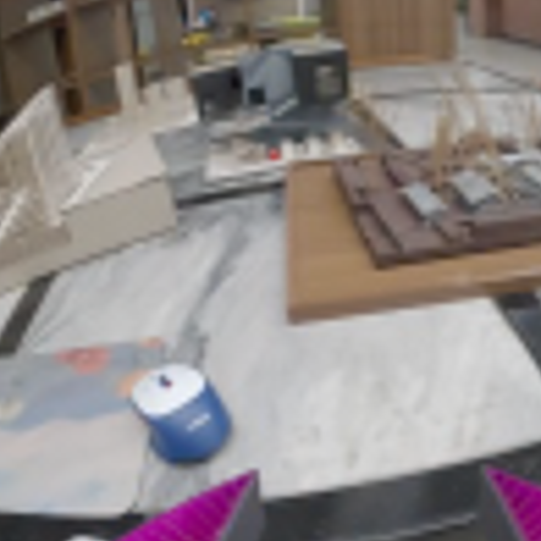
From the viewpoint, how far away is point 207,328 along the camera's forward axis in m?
0.500

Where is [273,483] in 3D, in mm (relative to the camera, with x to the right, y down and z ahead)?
(-2, 151, 323)

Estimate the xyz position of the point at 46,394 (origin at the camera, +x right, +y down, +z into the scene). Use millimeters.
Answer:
(-236, 123, 450)

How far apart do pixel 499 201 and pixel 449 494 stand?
1.280 feet

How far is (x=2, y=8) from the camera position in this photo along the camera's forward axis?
2.542 meters

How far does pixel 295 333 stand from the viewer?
466mm

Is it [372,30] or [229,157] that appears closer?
[229,157]

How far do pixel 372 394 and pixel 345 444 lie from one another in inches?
2.17

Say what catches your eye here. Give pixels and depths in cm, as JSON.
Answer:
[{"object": "pale marbled table", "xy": [400, 383], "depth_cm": 38.3}, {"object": "building model", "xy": [510, 201], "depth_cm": 53.9}]

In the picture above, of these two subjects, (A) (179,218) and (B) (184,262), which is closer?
(B) (184,262)

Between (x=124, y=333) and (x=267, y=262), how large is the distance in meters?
0.194

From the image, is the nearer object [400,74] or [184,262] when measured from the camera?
[184,262]

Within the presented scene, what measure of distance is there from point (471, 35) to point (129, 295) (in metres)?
6.902

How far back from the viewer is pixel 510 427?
12.49 inches

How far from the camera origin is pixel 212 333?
48.9 centimetres

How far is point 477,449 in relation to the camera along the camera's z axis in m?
0.309

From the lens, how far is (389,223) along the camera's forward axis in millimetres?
550

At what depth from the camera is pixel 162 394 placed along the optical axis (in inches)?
14.65
